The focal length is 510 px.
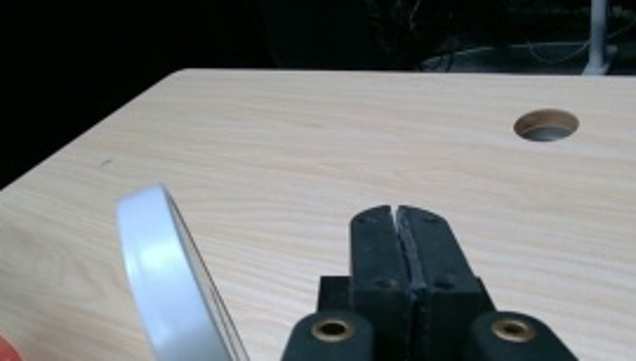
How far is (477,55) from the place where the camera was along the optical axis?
1.87m

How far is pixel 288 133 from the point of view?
0.52m

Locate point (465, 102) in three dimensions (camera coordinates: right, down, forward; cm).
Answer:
(13.7, -7.2, 47.2)

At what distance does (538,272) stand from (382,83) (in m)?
0.31

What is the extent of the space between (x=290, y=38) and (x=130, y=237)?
5.388 ft

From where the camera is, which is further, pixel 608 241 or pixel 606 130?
pixel 606 130

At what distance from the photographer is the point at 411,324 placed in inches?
3.12

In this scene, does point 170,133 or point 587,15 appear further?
point 587,15

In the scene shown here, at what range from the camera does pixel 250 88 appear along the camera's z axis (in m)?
0.64

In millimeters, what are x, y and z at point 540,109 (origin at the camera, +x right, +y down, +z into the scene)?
(189, -60, 428)

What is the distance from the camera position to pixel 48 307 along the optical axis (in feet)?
1.32

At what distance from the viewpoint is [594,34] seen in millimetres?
1466

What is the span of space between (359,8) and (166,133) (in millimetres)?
1151

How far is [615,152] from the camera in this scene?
35.9 centimetres

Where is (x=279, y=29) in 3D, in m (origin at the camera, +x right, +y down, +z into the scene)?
(-0.120, -0.477, 1.676)

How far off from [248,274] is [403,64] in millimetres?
1575

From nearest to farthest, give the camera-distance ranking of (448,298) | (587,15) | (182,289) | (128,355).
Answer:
1. (448,298)
2. (182,289)
3. (128,355)
4. (587,15)

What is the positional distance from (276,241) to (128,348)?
4.90 inches

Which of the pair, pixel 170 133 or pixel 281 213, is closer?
pixel 281 213

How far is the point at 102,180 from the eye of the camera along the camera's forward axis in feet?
1.82

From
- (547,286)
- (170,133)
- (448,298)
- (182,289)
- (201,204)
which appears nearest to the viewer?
(448,298)

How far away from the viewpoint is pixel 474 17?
1839mm

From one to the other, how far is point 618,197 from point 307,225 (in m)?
0.22
